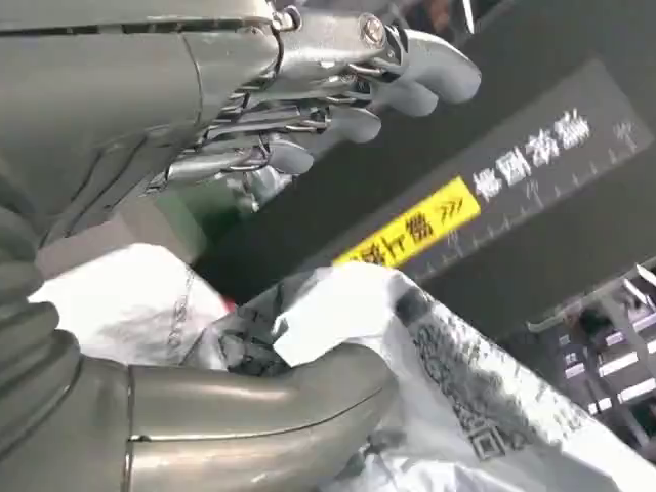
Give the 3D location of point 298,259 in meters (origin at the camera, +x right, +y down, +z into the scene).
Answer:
(-0.020, 0.010, 0.304)

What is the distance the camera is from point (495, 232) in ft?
0.83

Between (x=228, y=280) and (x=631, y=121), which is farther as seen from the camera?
(x=228, y=280)

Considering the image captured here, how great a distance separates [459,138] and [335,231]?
0.10 m

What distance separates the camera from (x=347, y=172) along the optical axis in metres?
0.28

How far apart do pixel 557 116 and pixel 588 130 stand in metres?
0.02

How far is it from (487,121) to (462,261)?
0.268 ft

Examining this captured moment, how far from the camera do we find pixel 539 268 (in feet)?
0.82

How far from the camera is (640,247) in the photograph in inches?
9.03

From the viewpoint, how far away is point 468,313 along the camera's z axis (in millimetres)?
268

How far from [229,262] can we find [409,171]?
146 mm

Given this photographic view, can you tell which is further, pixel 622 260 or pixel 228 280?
pixel 228 280

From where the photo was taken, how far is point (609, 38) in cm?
21.9

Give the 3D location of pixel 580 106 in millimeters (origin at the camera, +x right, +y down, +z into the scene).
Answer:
(133, -73, 228)

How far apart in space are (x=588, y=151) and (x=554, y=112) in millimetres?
28

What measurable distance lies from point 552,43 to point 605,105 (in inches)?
1.65

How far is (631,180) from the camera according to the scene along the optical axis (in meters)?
0.23

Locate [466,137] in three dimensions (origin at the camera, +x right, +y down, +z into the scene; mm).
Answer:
(79, -62, 251)

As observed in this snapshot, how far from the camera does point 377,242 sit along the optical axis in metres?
0.28

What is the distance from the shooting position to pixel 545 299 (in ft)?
0.82
